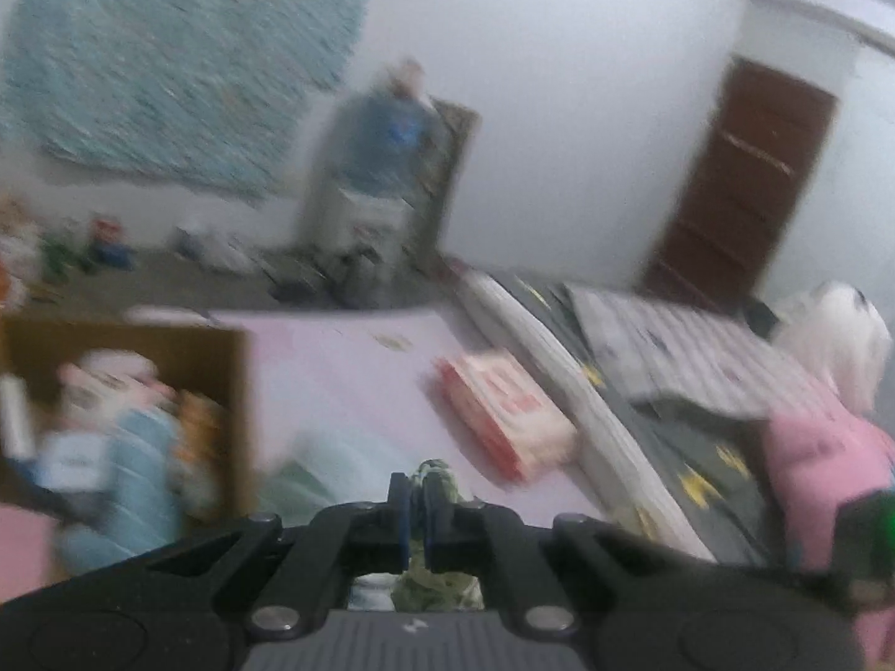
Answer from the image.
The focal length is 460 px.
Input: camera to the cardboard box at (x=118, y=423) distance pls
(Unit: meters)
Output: 0.337 meters
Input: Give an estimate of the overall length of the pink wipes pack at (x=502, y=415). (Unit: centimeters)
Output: 18.6 centimeters
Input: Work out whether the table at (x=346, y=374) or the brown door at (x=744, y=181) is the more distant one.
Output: The brown door
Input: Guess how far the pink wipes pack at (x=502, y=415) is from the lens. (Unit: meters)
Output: 0.538 meters
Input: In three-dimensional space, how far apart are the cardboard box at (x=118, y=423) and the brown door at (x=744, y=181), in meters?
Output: 3.003 meters
